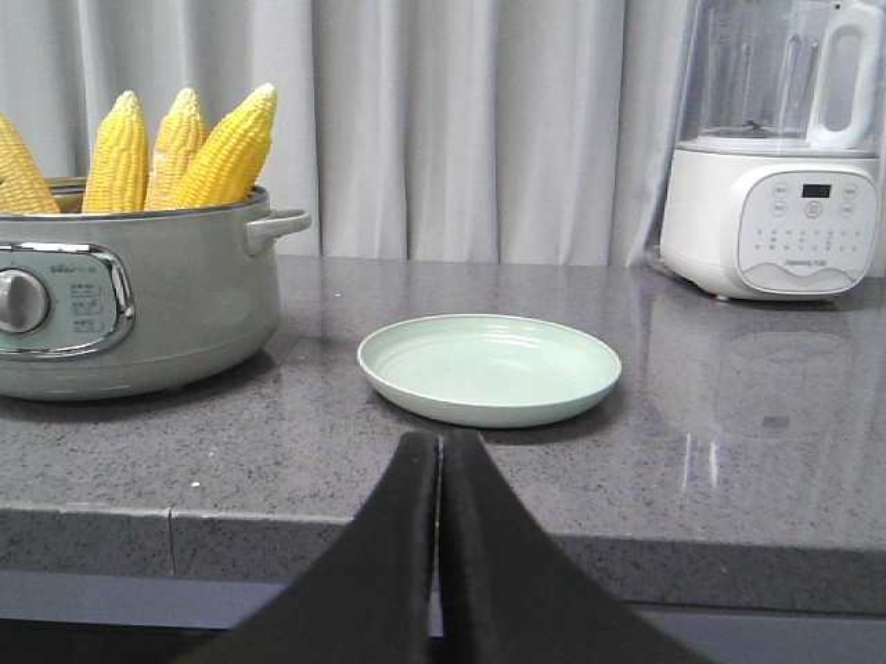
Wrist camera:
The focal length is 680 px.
Is the gripper going to be short of the pot at <133, 303> even after moving 50 centimetres in the direction it points? Answer yes or no. no
left or right of the gripper, the pot at <133, 303>? Answer in a sentence. The lateral correction needed for the pot at <133, 303> is to the left.
How far past the fingertips, in the pointing direction, is the cream plate at <472, 370>? Answer in a sentence. Along where the gripper points, the separation between its tips and the cream plate at <472, 370> is 38.5 centimetres.
